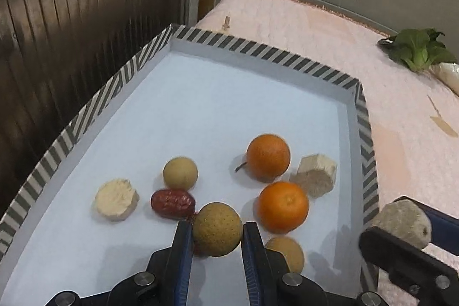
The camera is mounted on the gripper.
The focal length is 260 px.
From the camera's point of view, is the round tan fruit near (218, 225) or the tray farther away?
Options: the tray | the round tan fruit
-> the tray
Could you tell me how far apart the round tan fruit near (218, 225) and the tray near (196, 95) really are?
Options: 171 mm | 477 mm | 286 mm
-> 171 mm
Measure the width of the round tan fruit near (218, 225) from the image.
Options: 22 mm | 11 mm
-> 22 mm
